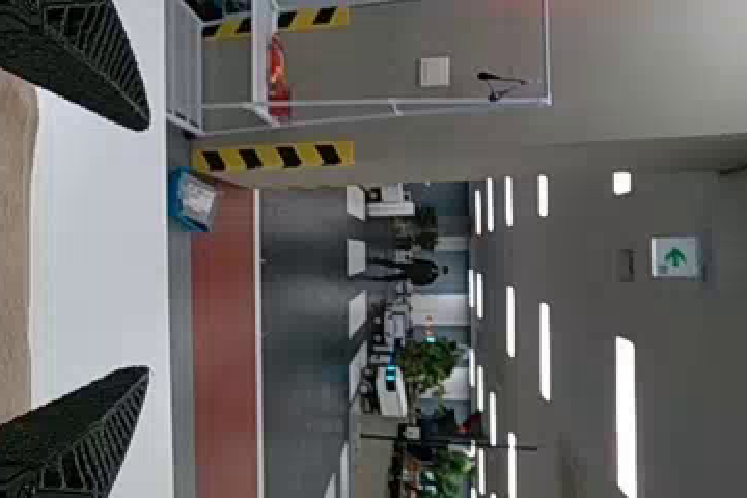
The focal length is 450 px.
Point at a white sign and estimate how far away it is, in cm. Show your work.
Location: (677, 264)
Opposite edges: (676, 237), (676, 277)
Size in the image = 277 - 237 = 40 px
True size ≈ 22.6 cm
Depth = focal length × true size / size in the image = 450 × 22.6 / 40 = 254.2 cm
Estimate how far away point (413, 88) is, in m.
1.956
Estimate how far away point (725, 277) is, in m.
2.387
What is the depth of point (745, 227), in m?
2.229
